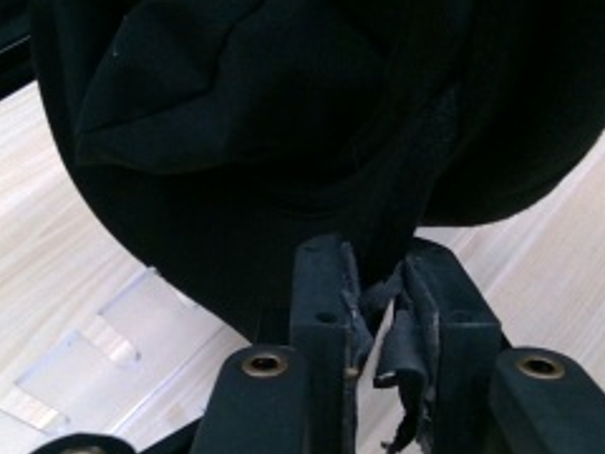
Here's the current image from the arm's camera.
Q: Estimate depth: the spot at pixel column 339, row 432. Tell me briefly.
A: 0.080 m from the camera.
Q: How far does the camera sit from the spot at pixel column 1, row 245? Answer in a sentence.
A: The depth is 0.343 m.
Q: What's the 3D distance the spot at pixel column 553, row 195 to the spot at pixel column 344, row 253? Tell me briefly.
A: 0.234 m or so.
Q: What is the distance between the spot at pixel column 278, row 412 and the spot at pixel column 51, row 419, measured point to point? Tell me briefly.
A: 0.193 m or so.
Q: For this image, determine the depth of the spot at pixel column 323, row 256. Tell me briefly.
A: Roughly 0.109 m from the viewpoint.
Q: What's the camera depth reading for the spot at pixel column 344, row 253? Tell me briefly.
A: Roughly 0.114 m from the viewpoint.
